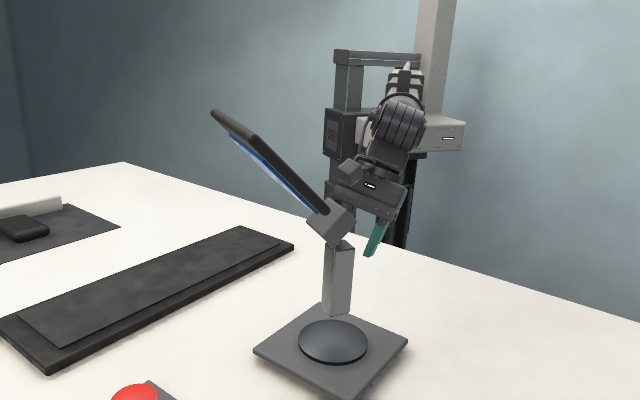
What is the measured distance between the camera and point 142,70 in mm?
2917

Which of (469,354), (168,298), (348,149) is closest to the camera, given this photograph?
(469,354)

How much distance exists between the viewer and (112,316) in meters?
0.747

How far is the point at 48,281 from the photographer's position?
88.6 cm

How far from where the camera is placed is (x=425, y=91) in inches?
62.48

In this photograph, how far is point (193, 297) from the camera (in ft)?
2.748

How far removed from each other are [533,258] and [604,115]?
0.582 metres

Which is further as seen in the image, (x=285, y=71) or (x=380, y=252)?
(x=285, y=71)

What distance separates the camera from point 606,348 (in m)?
0.777

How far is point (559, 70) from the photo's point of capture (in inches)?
62.24

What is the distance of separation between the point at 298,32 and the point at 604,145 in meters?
1.375

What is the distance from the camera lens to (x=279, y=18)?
2.209m

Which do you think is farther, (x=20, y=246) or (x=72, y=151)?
(x=72, y=151)

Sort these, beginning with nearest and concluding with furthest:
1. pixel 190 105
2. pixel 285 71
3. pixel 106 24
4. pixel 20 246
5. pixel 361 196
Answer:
pixel 361 196
pixel 20 246
pixel 285 71
pixel 190 105
pixel 106 24

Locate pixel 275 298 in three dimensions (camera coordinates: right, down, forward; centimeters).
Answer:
(-8.5, 18.8, 87.2)

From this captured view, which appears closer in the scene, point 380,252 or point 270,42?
point 380,252

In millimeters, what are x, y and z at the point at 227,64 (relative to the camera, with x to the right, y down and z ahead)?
(-502, -736, 2478)

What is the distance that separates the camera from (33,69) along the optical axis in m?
3.741

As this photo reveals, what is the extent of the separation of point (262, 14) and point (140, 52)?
1.054m

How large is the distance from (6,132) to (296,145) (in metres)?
3.057

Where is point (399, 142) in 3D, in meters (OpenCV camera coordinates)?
(0.114, -0.082, 0.654)

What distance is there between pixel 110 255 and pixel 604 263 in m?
1.618

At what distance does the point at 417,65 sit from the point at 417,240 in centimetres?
80.5
